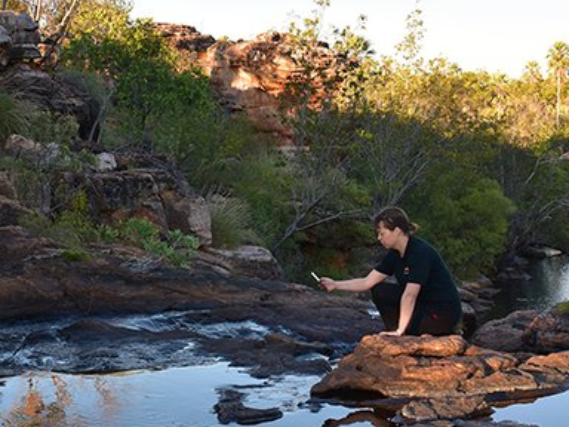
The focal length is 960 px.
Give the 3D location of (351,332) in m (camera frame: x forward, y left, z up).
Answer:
(12.07, -0.85, -1.51)

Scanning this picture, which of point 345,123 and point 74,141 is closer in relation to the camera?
point 74,141

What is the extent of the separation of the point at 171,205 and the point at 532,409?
11353 mm

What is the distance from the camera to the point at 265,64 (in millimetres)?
40880

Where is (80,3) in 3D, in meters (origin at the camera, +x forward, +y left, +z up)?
(41.87, 8.94, 9.19)

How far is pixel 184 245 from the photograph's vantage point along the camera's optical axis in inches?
669

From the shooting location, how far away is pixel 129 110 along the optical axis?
23.2 metres

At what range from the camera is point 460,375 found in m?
8.55

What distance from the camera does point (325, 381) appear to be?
28.2 feet

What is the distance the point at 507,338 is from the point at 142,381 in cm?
525

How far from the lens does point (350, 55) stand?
2491 centimetres

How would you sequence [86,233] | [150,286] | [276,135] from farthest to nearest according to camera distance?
[276,135]
[86,233]
[150,286]

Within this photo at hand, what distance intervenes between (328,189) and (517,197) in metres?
14.2

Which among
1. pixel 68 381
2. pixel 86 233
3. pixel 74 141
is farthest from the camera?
pixel 74 141

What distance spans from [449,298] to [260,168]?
629 inches

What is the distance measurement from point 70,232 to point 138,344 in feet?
15.0

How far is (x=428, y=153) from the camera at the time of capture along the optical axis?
28427mm

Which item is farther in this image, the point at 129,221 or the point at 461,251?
the point at 461,251

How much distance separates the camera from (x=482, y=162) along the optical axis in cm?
3255

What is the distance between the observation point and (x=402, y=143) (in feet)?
90.2

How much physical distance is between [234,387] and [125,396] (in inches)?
41.6

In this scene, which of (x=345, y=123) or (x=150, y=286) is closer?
(x=150, y=286)

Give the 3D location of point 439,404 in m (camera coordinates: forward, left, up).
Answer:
(7.92, -1.28, -1.58)
